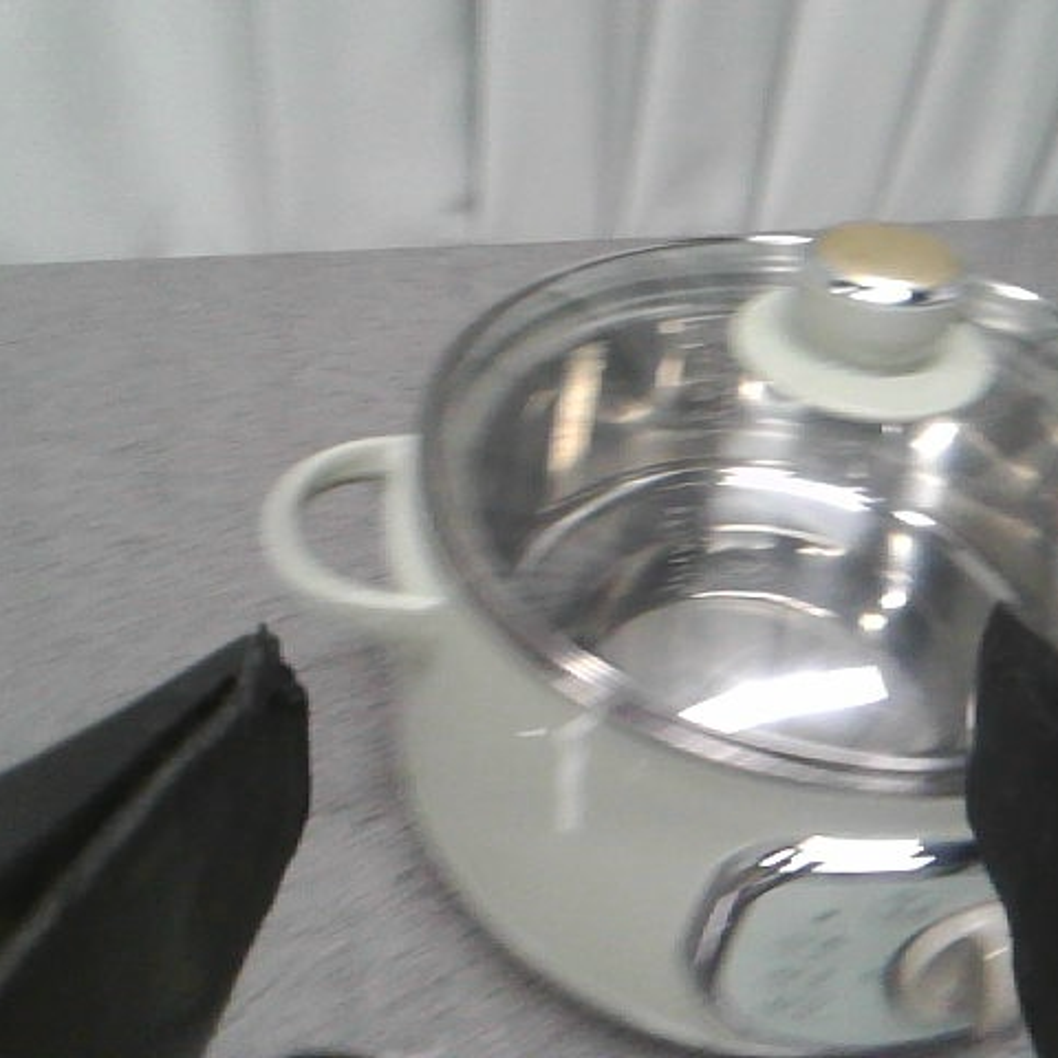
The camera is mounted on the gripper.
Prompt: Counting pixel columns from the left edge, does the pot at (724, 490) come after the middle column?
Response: Yes

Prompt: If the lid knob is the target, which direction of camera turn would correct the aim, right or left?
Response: Right

